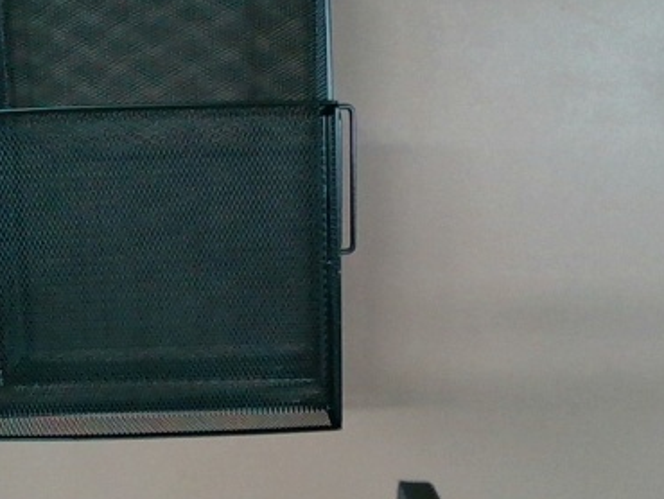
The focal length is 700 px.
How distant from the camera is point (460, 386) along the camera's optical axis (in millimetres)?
600

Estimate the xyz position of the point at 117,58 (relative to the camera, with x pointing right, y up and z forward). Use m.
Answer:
(-0.166, 0.148, 0.521)

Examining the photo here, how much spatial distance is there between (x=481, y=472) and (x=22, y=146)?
0.456m

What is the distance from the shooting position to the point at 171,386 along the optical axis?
19.14 inches

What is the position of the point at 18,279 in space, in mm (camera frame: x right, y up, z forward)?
(-250, -24, 529)

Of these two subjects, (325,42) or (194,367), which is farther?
(194,367)

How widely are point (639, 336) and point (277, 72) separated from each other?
1.218 ft

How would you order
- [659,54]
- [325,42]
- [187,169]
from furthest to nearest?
[659,54] → [187,169] → [325,42]

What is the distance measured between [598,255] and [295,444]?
29.5cm

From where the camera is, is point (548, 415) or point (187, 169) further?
point (548, 415)

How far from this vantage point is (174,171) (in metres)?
0.536

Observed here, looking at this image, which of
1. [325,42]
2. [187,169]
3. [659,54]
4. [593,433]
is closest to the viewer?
[325,42]

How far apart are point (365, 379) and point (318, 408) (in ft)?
0.472

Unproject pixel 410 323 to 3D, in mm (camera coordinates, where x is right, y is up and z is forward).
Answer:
(63, -61, 586)

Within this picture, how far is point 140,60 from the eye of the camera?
1.718ft

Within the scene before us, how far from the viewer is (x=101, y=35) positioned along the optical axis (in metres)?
0.516

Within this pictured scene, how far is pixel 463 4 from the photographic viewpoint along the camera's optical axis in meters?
0.552

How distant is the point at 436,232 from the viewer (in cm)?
57.7

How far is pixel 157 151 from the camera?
1.746ft

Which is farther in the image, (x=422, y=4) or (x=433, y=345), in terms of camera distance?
(x=433, y=345)

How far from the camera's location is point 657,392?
62.2 cm

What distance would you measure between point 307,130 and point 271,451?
0.291 metres

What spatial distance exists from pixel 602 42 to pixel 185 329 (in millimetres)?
400
